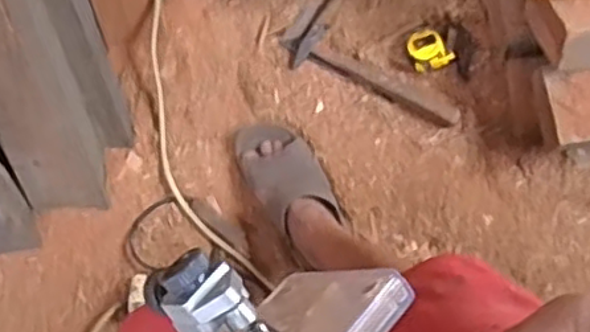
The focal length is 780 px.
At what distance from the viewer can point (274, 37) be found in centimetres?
131.5

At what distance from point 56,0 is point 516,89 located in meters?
0.73

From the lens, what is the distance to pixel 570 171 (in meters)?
1.29

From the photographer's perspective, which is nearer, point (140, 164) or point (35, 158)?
point (35, 158)

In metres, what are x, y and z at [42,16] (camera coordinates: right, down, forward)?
(-0.336, -0.199, 1.015)

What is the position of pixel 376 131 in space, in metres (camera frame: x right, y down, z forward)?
(0.130, -0.057, 1.283)

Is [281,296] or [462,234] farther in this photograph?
[462,234]

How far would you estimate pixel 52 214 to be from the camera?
3.983 ft

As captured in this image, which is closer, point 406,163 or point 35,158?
point 35,158

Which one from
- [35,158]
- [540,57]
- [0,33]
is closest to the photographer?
[0,33]

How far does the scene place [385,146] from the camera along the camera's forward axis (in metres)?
1.28

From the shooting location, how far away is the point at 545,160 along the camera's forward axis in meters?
1.28

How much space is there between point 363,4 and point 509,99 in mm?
290

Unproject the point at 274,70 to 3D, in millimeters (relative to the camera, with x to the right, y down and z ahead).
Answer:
(-36, -159, 1293)

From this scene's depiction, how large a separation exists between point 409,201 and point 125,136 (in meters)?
0.47

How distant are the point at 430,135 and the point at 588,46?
0.876ft

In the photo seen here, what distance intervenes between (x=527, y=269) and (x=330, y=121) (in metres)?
0.39

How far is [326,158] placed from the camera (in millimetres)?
1269

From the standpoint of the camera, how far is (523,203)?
1265 mm

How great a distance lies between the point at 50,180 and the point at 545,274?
2.572ft

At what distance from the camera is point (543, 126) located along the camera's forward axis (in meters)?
1.22

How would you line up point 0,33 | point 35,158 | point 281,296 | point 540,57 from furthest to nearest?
point 540,57, point 35,158, point 0,33, point 281,296

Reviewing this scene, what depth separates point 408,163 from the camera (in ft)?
4.19
